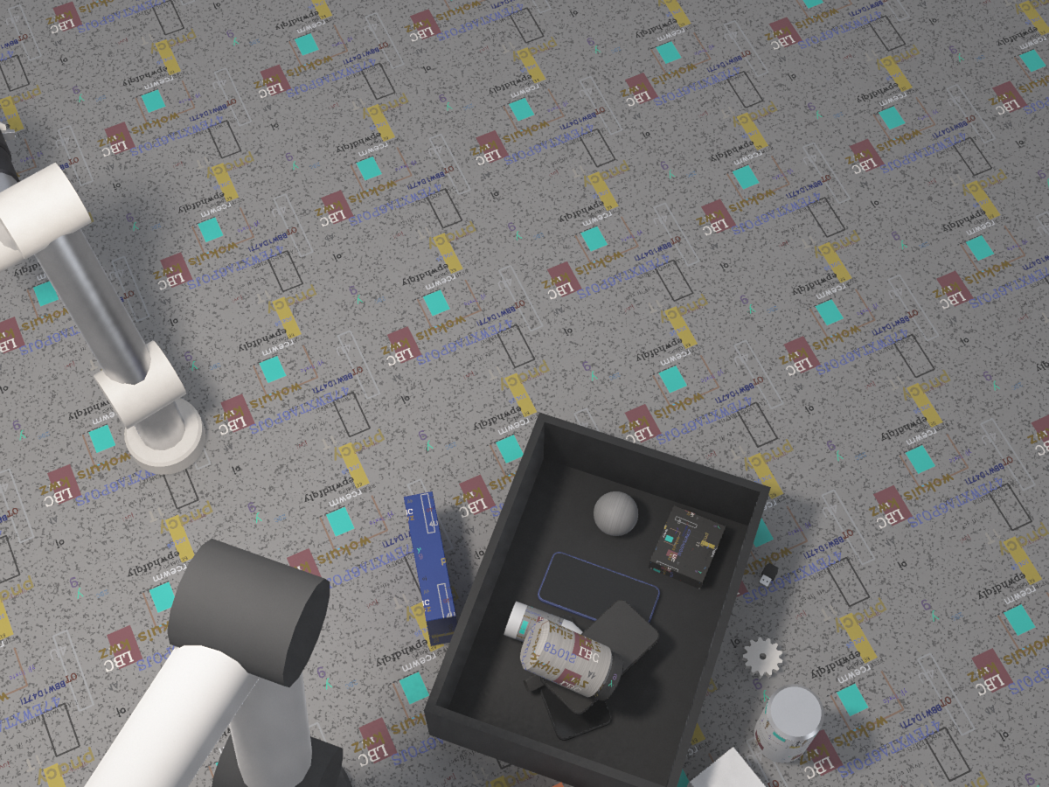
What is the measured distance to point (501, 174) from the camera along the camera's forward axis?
230.8 cm

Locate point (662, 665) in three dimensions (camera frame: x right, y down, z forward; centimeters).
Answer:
(17.0, 33.6, 199.9)

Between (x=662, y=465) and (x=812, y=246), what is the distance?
45.3cm

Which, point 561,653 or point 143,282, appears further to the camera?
point 143,282

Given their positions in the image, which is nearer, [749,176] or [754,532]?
[754,532]

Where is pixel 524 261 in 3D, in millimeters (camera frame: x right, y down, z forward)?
(1, -183, 2247)

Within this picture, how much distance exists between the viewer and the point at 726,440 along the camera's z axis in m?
2.131

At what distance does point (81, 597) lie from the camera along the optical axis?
2.040 m

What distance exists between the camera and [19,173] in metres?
2.309

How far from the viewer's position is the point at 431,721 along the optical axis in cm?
189.6

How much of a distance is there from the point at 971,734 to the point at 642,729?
0.400m

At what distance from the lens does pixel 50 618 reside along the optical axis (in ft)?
6.653

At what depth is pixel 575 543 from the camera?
206.7cm

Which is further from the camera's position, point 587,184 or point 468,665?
point 587,184

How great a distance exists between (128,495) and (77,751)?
13.15 inches

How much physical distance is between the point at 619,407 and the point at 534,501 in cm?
17.7

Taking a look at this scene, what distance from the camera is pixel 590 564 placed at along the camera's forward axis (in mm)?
2046

